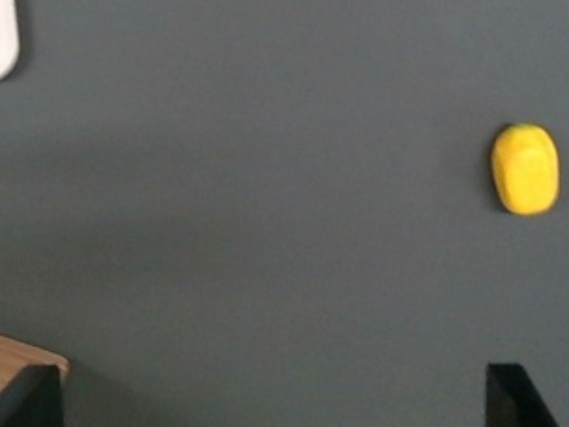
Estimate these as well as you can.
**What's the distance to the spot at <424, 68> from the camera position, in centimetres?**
60.2cm.

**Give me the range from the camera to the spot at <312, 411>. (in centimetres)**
72.8cm.

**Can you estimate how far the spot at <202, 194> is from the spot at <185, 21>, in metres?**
0.154m.

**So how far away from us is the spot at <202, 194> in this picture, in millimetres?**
646mm.

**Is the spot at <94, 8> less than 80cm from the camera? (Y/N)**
Y.

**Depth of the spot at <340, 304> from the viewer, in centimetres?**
68.5cm.

